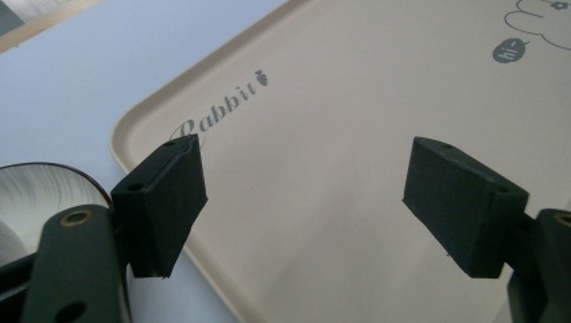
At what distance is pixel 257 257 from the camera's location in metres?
0.162

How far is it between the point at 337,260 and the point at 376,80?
0.449 ft

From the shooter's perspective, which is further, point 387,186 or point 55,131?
point 55,131

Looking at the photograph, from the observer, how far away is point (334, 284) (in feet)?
0.493

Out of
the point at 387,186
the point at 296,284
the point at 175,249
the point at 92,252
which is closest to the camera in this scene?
the point at 92,252

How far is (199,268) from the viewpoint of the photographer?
153 mm

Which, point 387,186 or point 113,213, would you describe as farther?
point 387,186

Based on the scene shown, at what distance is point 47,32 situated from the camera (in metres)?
0.330

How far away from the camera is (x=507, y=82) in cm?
20.1

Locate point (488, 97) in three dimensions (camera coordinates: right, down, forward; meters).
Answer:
(0.139, -0.043, 0.196)

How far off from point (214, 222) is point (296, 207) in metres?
0.050

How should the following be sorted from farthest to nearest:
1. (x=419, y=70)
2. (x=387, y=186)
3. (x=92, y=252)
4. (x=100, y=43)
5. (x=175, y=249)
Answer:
1. (x=100, y=43)
2. (x=419, y=70)
3. (x=387, y=186)
4. (x=175, y=249)
5. (x=92, y=252)

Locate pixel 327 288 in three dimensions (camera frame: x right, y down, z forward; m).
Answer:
(0.023, 0.066, 0.150)

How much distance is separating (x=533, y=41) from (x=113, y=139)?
0.322m

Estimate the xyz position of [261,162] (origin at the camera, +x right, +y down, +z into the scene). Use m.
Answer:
(-0.015, 0.001, 0.194)

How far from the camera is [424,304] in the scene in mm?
140

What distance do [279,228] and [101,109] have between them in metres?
0.192

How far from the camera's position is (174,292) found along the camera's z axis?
161 millimetres

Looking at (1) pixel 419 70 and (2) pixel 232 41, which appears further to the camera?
(2) pixel 232 41

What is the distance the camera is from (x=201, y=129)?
0.712 feet

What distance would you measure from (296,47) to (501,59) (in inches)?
6.15

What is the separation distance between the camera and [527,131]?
0.179m

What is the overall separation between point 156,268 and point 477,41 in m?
0.268
